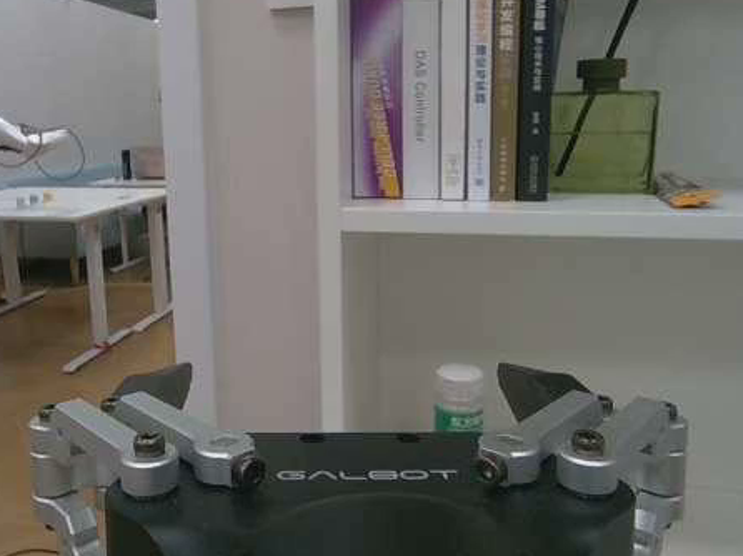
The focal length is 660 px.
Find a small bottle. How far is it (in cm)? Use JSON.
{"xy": [460, 382], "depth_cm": 54.1}
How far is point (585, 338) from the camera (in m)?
0.726
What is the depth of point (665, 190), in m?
0.532
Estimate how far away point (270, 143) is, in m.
0.780
